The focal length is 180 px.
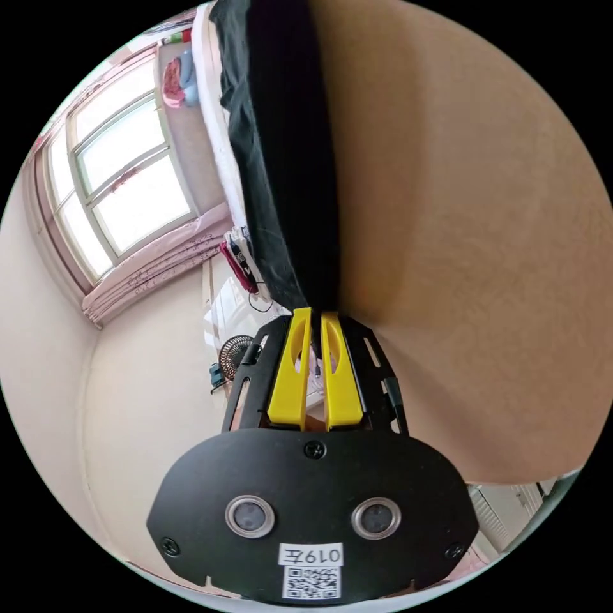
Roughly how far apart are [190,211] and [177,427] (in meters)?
2.89

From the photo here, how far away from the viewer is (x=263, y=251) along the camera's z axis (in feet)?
1.04

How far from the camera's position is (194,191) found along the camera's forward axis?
193.8 centimetres

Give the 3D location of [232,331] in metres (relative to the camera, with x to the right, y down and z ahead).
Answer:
(-0.649, 0.160, 1.436)

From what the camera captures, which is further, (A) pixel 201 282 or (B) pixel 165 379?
(A) pixel 201 282

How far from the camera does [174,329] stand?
5.713 feet

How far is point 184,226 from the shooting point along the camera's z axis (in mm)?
2064

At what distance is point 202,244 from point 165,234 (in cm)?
61.8

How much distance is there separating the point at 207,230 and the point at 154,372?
78.58 inches

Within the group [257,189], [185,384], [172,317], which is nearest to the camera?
[257,189]

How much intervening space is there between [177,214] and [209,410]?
2898 mm

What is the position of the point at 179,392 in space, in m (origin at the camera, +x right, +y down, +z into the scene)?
(-1.161, 0.717, 1.266)

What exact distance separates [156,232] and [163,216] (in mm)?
297

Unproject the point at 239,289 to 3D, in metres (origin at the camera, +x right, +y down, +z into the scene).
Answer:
(-0.723, -0.230, 1.758)

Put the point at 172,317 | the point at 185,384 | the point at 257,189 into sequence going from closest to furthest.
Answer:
the point at 257,189 → the point at 185,384 → the point at 172,317

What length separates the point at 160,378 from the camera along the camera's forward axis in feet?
4.47

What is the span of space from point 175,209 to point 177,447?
314.0 cm

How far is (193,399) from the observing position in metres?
1.22

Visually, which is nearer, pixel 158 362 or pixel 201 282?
pixel 158 362

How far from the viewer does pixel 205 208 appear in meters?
2.15

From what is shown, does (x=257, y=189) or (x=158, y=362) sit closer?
(x=257, y=189)

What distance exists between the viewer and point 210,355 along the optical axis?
141.2 centimetres

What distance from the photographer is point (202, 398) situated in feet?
3.98
